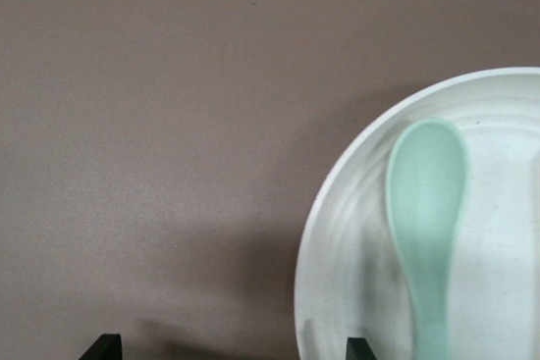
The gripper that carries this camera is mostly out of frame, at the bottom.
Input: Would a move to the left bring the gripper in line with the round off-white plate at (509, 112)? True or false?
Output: False.
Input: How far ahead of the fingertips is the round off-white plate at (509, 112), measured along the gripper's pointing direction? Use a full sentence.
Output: In the gripper's forward direction, the gap from the tips to the round off-white plate at (509, 112) measures 27 mm.
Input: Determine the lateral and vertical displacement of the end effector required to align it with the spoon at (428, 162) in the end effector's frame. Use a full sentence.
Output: To center the spoon at (428, 162) on the tool axis, the gripper moves 88 mm to the right and 85 mm up.
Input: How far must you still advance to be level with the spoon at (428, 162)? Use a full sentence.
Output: To be level with the spoon at (428, 162), the gripper must still advance 15 mm.
